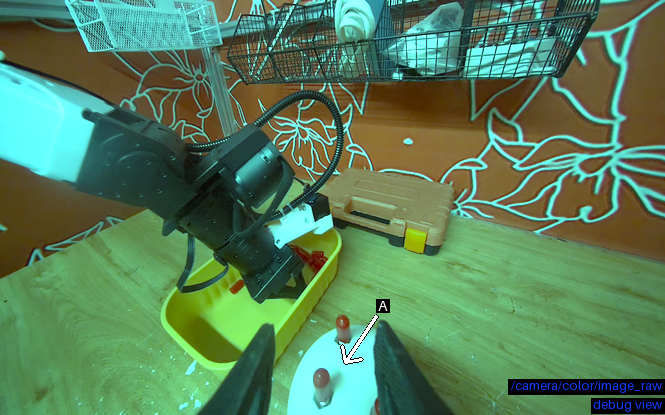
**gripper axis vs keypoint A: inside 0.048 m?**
nope

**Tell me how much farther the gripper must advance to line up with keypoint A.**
About 0.044 m along the axis.

